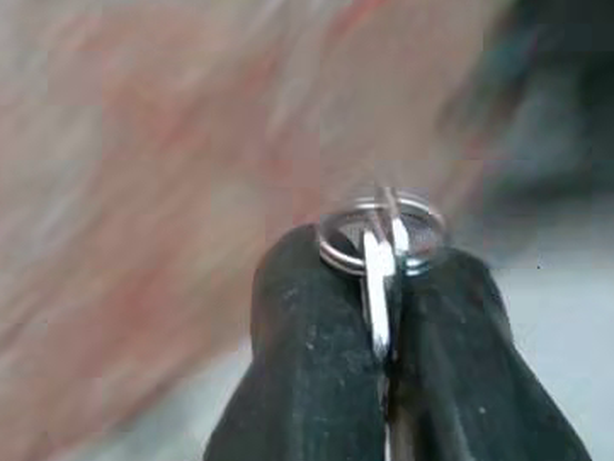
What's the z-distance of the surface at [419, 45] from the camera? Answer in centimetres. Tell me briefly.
It's roughly 87.4 centimeters from the lens.
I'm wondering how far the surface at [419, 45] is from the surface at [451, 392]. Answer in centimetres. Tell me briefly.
~85.6 centimeters
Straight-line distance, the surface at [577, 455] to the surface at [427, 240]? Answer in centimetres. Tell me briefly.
Just about 3.5 centimeters.
